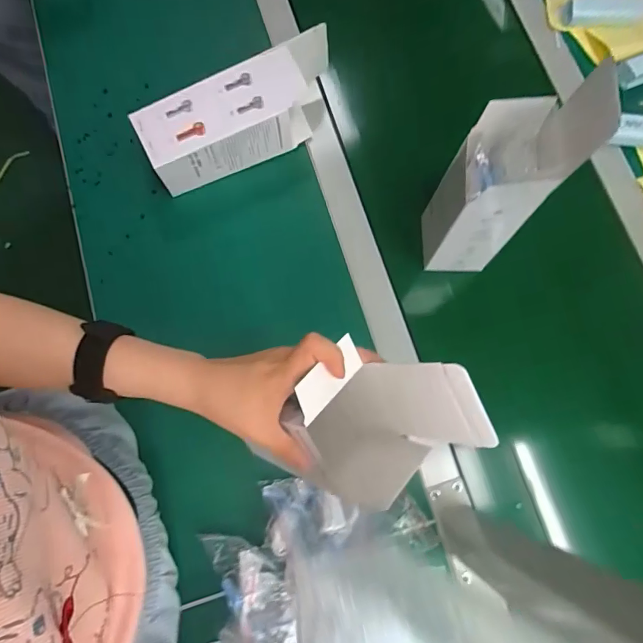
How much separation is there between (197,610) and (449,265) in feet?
1.47

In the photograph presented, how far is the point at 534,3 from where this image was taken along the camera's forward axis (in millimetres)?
650

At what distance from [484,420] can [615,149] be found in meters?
0.48

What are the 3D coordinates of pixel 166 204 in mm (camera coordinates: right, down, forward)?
(-193, -146, 555)

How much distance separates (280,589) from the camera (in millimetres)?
420

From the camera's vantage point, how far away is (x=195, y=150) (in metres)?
0.49

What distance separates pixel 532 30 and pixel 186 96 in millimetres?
520

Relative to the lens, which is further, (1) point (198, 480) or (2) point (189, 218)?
(2) point (189, 218)

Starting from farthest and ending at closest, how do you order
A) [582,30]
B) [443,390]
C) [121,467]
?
[582,30] > [121,467] > [443,390]

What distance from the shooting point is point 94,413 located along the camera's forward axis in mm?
420

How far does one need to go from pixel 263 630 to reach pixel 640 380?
59.3 centimetres

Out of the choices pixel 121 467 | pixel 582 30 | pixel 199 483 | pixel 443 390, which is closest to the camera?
pixel 443 390

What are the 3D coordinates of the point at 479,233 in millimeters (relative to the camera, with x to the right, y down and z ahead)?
(155, -87, 439)

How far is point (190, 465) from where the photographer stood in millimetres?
480

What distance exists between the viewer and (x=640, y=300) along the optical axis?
61.7cm

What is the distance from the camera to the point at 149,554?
0.38 metres

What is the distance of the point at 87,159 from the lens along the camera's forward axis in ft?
1.85

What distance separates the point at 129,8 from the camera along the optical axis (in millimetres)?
672

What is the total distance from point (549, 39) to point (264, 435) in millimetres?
692

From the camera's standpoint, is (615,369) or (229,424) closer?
(229,424)

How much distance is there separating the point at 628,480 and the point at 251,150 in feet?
2.31

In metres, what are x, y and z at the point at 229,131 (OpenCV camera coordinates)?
(-0.102, -0.210, 0.493)

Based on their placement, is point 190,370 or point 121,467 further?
point 121,467
